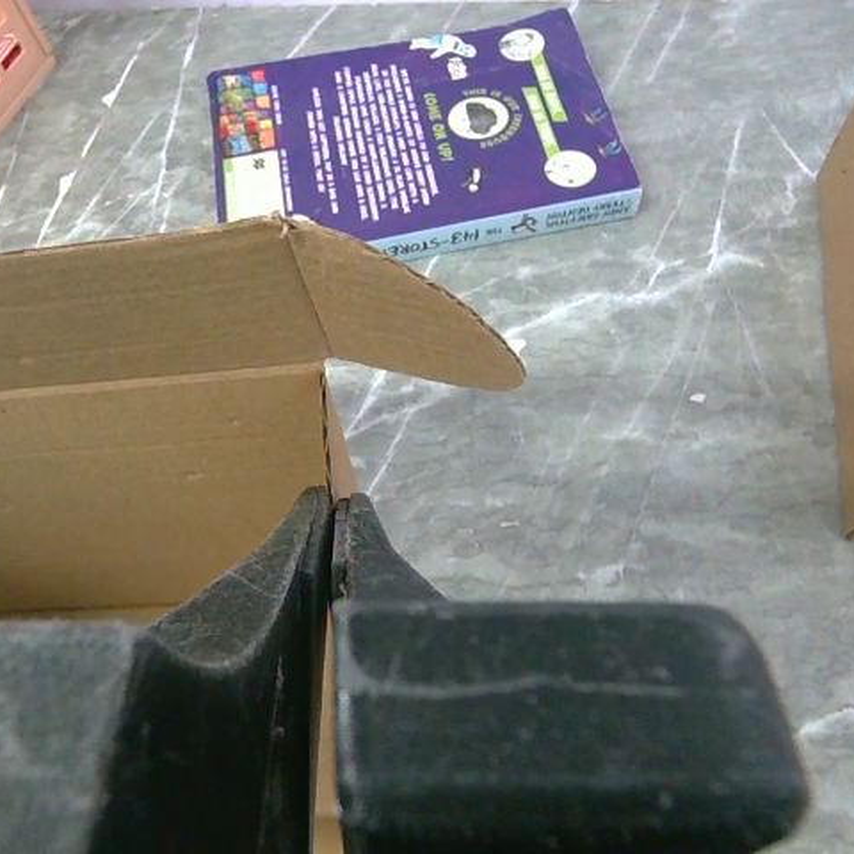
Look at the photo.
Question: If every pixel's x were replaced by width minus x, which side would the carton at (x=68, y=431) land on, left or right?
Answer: Right.

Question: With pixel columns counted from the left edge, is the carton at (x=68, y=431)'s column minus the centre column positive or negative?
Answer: Negative.

